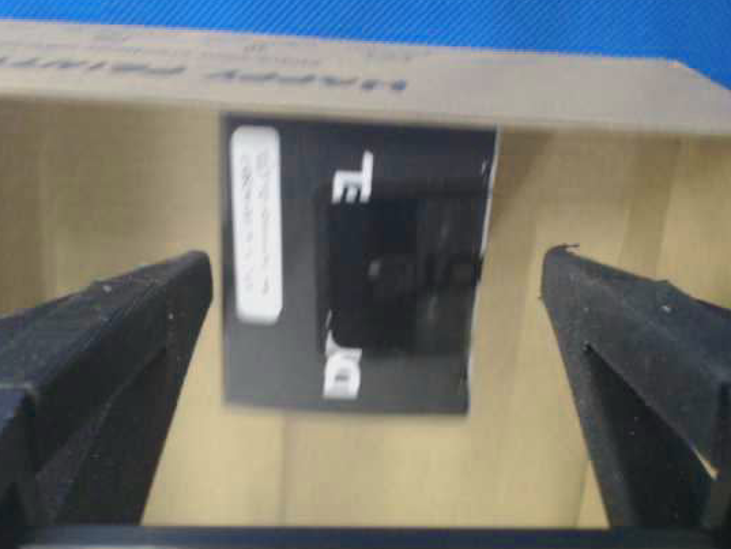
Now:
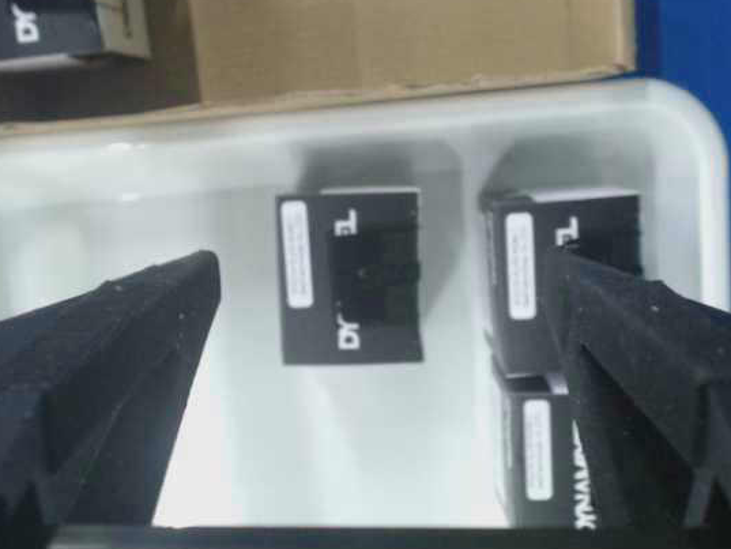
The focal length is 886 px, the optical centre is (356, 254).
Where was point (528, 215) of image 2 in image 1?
out of view
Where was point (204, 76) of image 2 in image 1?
out of view
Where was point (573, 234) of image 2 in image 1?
out of view
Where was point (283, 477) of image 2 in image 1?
out of view
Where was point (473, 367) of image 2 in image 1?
out of view
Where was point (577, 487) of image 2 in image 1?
out of view
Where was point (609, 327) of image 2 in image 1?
on the gripper
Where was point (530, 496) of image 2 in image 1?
out of view
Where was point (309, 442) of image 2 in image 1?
out of view
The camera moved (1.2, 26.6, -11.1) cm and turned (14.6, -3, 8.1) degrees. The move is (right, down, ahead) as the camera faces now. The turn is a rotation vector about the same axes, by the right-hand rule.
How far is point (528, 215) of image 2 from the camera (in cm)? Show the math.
In image 1: out of view, so can't triangulate
Depth ≈ 29.0 cm
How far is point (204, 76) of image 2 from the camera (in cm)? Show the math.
In image 1: out of view, so can't triangulate
Depth ≈ 34.3 cm
